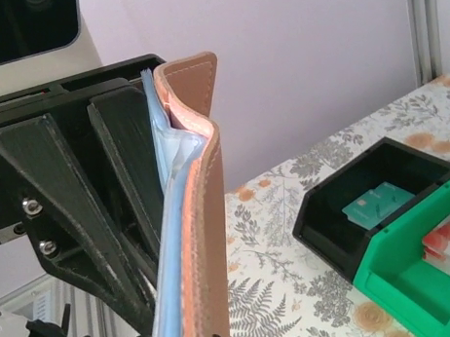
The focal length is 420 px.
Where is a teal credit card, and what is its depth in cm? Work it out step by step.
Position in the image: (381, 200)
Opposite edges: (353, 221), (398, 188)
Size in pixels = sqrt((398 - 353)^2 + (221 - 188)^2) = 56 px
Physical size ≈ 8.0 cm
Depth = focal length * physical size / size in pixels = 420 * 8.0 / 56 = 60.0 cm
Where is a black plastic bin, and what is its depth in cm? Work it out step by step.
Position in the image: (393, 163)
Opposite edges: (314, 251), (415, 150)
Size in pixels = sqrt((415 - 314)^2 + (251 - 150)^2) = 143 px
Physical size ≈ 18.2 cm
Depth = focal length * physical size / size in pixels = 420 * 18.2 / 143 = 53.5 cm
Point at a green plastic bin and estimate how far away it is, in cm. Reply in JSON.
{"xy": [395, 275], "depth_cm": 50.0}
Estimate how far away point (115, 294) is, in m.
0.123
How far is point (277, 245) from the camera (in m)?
0.628
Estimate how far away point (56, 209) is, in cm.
12.7
